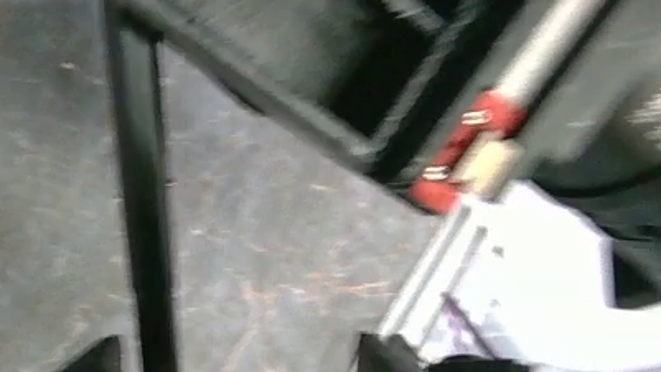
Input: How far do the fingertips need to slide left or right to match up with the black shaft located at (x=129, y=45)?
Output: Left by 0.017 meters
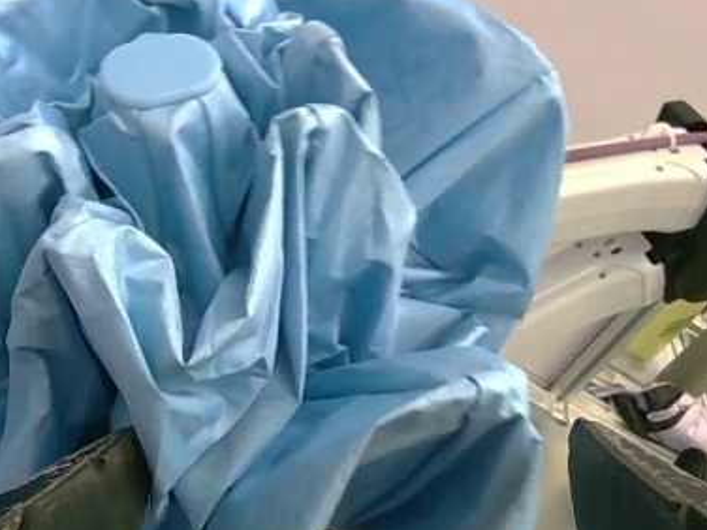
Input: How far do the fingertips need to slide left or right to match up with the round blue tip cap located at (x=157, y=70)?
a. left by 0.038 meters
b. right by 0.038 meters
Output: a. left by 0.038 meters
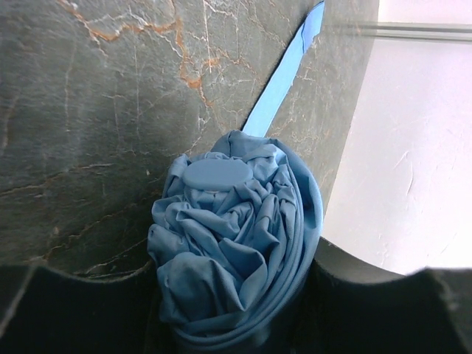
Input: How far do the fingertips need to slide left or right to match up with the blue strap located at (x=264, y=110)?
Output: Right by 0.019 meters
